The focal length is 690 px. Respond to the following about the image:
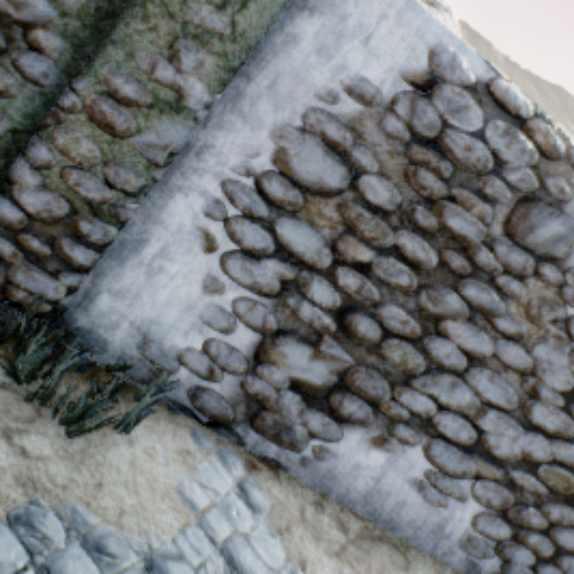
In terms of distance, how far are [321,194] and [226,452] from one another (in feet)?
5.91

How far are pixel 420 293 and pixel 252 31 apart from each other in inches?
80.8

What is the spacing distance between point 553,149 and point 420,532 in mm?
2919

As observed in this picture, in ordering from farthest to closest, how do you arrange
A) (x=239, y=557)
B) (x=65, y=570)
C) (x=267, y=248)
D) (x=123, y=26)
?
(x=267, y=248)
(x=239, y=557)
(x=123, y=26)
(x=65, y=570)

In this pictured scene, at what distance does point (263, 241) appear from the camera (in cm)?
434

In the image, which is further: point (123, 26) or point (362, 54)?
point (362, 54)

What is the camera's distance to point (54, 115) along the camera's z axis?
12.3ft

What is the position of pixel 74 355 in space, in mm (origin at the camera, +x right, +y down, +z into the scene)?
(-1234, 355, 4146)

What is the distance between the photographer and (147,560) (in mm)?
3625

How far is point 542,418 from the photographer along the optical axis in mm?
5191

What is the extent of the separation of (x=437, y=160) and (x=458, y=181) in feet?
0.69

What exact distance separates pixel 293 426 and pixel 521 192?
85.7 inches

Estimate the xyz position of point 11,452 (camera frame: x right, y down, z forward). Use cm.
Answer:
(-132, 75, 354)

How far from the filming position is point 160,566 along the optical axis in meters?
3.65

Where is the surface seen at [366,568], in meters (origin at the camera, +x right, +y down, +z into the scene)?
(0.50, 1.70, 4.85)

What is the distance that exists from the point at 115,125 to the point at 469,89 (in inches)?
84.3

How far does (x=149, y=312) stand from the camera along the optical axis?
14.6 feet

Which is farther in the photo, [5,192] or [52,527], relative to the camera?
[5,192]

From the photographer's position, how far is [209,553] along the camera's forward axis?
13.0ft

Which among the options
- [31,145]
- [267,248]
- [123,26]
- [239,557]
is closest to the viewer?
[123,26]

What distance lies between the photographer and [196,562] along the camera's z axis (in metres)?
3.84

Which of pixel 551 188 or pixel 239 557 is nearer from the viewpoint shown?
pixel 239 557

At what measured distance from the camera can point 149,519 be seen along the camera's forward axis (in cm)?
384
